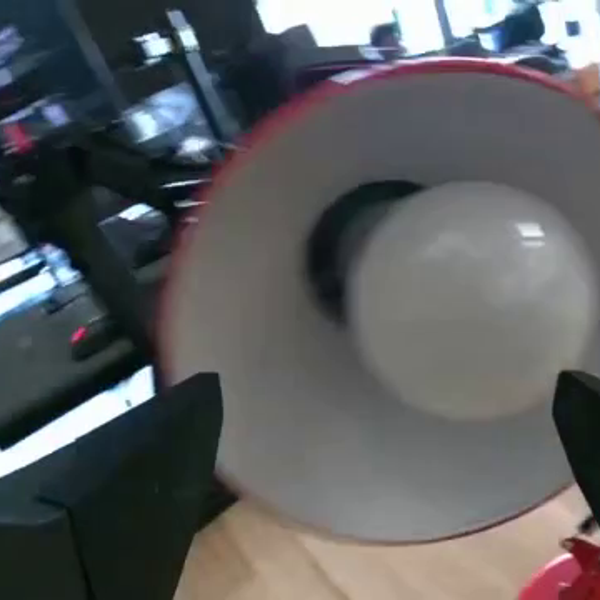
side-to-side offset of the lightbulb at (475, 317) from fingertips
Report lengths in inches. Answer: right 0.9 in
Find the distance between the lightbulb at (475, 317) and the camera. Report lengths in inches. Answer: ~5.2 in
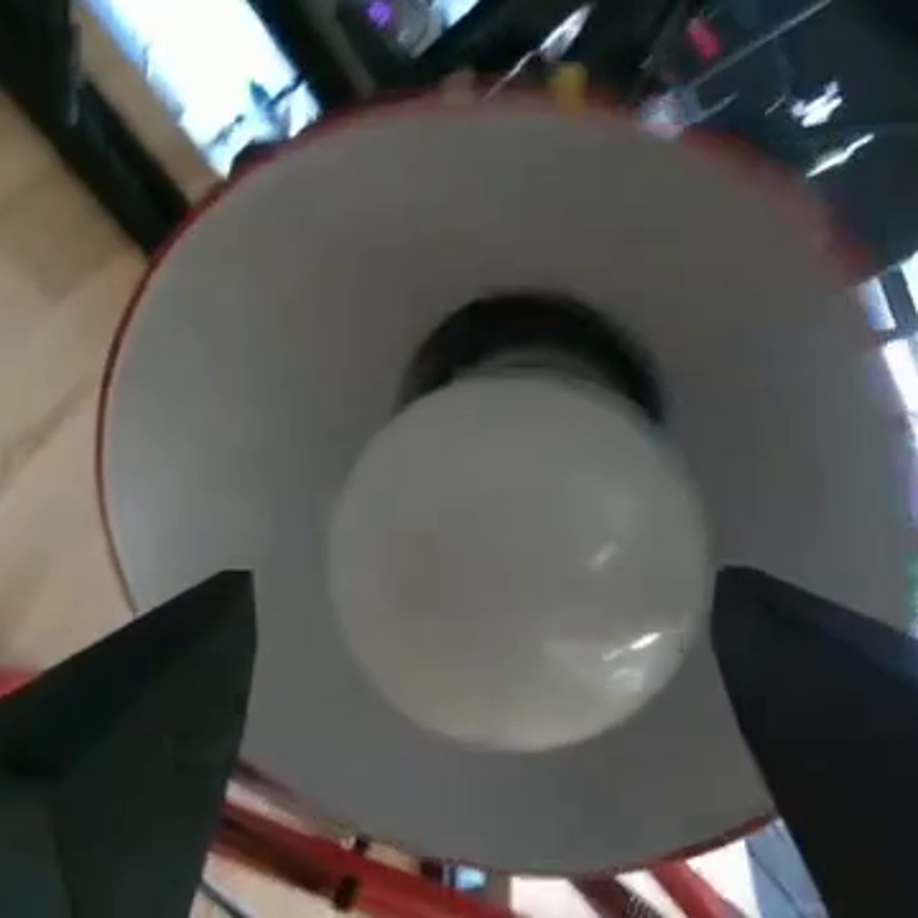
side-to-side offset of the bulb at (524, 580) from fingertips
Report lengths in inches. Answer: right 0.2 in
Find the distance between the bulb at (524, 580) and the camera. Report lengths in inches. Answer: ~4.6 in
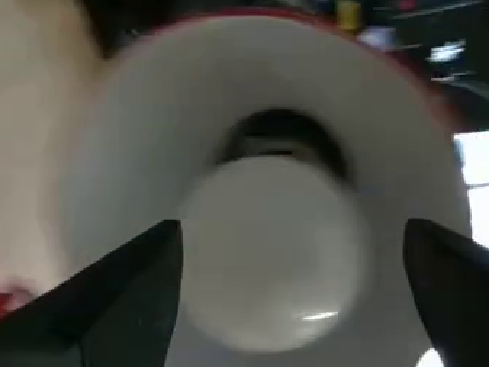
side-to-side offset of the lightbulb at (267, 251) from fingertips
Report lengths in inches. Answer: left 0.2 in
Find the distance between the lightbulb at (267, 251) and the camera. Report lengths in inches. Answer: ~5.9 in
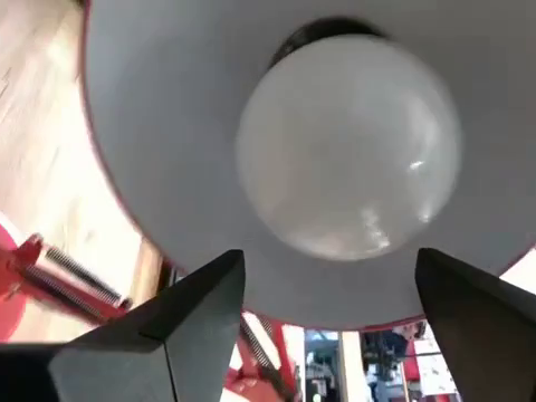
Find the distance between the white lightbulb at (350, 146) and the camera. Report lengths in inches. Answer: ~4.0 in
